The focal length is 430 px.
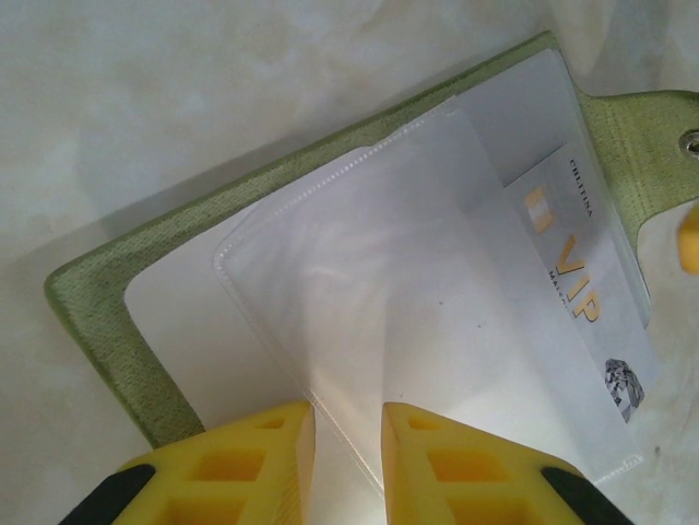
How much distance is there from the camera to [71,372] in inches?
3.06

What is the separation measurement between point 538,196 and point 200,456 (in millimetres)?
105

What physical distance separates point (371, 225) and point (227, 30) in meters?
0.053

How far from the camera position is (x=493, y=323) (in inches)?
4.36

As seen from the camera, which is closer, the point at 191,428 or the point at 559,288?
the point at 191,428

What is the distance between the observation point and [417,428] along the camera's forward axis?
7.9cm

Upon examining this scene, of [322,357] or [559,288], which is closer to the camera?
[322,357]

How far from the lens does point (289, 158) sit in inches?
3.81

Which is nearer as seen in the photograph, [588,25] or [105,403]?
[105,403]

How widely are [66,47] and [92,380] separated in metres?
0.062

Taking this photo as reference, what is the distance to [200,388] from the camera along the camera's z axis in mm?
88

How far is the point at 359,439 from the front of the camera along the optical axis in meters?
0.099

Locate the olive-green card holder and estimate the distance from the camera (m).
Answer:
(87, 306), 0.079 m

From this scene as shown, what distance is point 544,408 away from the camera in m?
0.118

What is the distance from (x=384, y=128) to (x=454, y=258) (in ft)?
0.119

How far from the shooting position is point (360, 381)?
99 mm

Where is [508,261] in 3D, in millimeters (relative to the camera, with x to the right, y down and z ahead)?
(43, -1, 111)

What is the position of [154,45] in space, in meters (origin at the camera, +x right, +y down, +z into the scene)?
(-0.038, -0.045, 0.086)
